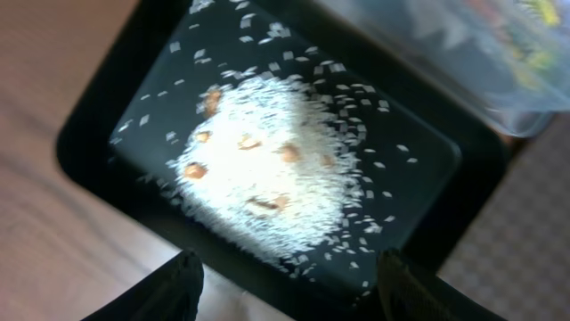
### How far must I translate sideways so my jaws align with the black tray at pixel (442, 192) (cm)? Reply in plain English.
Measured sideways from the fingers, the position of the black tray at pixel (442, 192) is 12.9cm right.

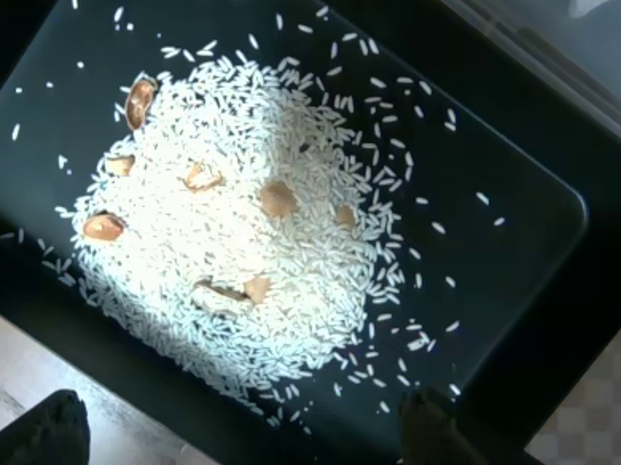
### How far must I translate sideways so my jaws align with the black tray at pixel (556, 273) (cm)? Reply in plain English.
Measured sideways from the fingers, the position of the black tray at pixel (556, 273) is 14.4cm right.

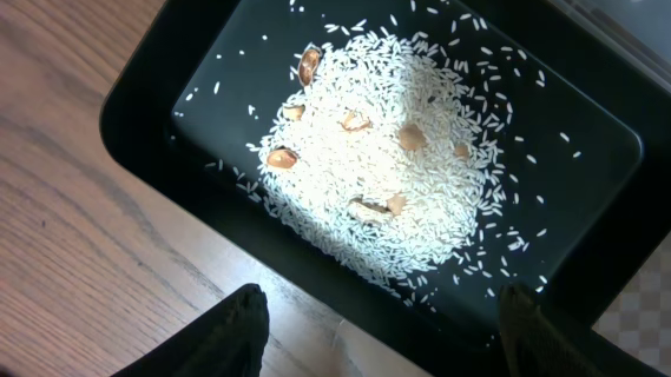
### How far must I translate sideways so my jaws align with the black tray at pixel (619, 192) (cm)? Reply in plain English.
Measured sideways from the fingers, the position of the black tray at pixel (619, 192) is 14.5cm right.

